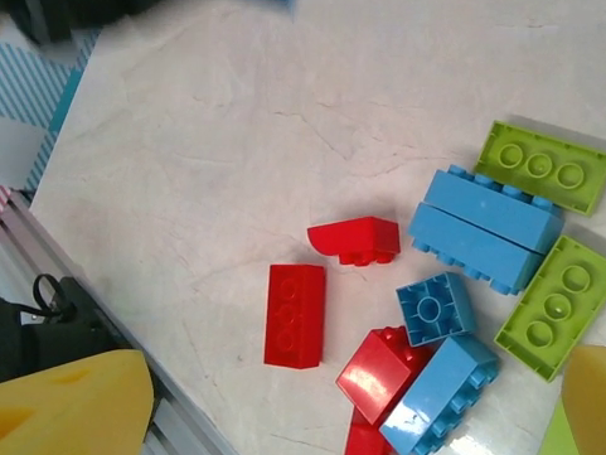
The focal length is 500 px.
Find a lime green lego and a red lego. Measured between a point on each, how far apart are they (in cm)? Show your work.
Lime green lego: at (575, 280), depth ≈ 23.5 cm
Red lego: at (295, 311), depth ≈ 31.3 cm
Difference across the image ≈ 14.5 cm
Depth difference = 31.3 - 23.5 = 7.8 cm
Distance = sqrt(difference across the image^2 + depth difference^2) = sqrt(14.5^2 + 7.8^2) = 16.5 cm
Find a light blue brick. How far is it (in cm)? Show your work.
Pixel: (449, 386)
Opposite edges: (397, 453), (482, 343)
Size in pixels = sqrt((482 - 397)^2 + (453 - 343)^2) = 139 px
Physical size ≈ 6.9 cm
Distance = focal length * physical size / size in pixels = 500 * 6.9 / 139 = 24.8 cm
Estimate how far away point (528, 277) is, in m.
0.239
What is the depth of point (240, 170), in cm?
39.9
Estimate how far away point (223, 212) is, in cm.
40.0
